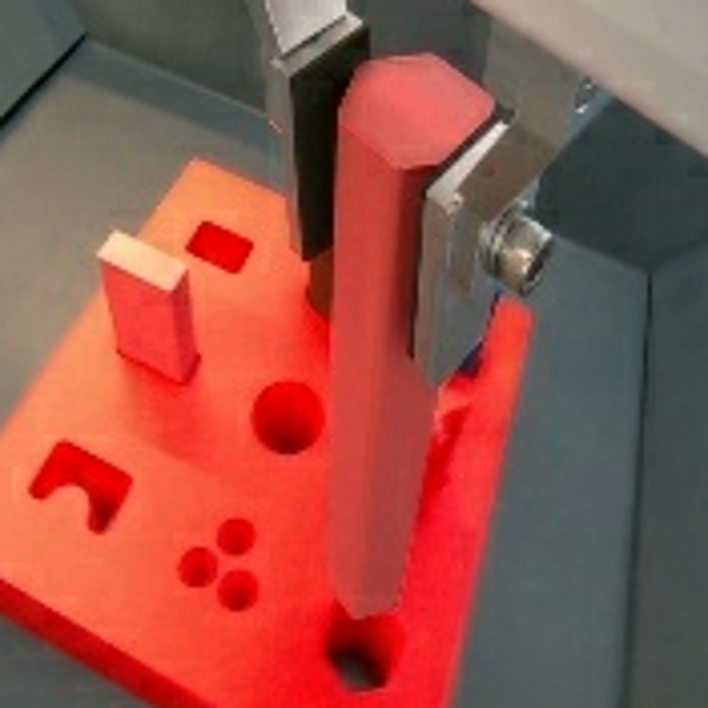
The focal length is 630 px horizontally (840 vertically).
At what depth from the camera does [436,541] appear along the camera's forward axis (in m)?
0.298

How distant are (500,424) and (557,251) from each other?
190 millimetres

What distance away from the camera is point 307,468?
310mm

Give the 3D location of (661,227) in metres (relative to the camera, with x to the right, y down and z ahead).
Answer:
(0.228, -0.070, 0.468)

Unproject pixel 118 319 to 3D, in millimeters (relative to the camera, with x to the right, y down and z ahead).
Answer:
(-118, -13, 316)

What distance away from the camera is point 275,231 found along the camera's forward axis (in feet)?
1.277

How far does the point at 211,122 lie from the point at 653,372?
0.364 meters

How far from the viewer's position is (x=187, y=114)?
51.6cm

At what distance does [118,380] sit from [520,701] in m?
0.242

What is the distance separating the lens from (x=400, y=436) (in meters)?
0.180

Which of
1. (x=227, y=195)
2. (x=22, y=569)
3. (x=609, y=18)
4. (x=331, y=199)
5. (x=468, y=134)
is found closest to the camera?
(x=609, y=18)

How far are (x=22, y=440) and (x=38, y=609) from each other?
6.4 cm

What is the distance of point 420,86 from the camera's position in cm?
13.7

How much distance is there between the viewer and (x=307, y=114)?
13.7cm

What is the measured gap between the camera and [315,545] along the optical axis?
0.953ft

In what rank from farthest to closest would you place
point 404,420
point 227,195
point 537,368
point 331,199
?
point 537,368, point 227,195, point 404,420, point 331,199

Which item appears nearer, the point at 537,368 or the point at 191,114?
the point at 537,368

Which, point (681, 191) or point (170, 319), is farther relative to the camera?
point (681, 191)

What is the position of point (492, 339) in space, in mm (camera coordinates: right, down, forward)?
(81, -6, 366)

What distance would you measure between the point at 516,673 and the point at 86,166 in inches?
15.57

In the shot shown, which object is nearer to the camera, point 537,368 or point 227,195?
point 227,195

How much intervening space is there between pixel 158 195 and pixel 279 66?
36.0cm

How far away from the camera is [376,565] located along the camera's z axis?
218mm
